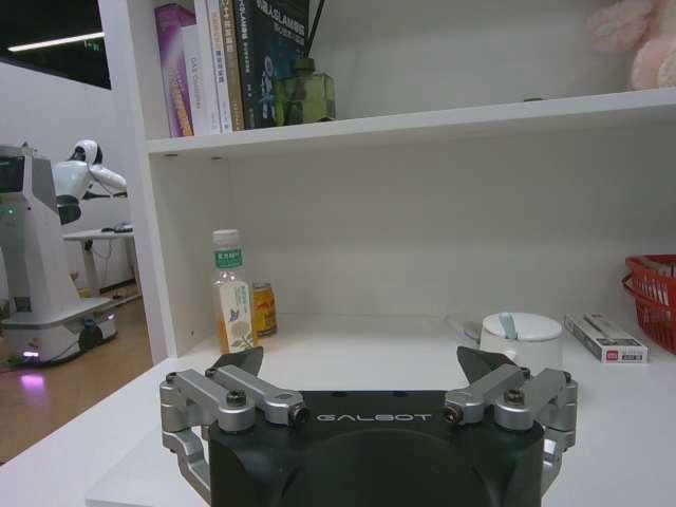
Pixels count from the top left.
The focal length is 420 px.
What's the 3D distance the spot at pixel (53,390) to the spot at pixel (27,397)? Answer: 0.4 ft
Does the spot at pixel (61,275) lie beyond 20 ft of the camera? Answer: no
Compared to the spot at pixel (401,68), how much farther from the lens is the spot at pixel (53,390)? Answer: 4.9 ft
Distance of the spot at pixel (423,154) relative to the spot at pixel (166,20)? Answer: 1.5 ft
Give the depth of the spot at pixel (21,351) relative to the camera. Answer: 8.2 ft
Based on this photo, what's the distance between the spot at pixel (61,275) and the spot at pixel (21,351)? Answer: 1.7 ft
Give me the range from the camera to the spot at pixel (423,154). Answer: 2.4 ft
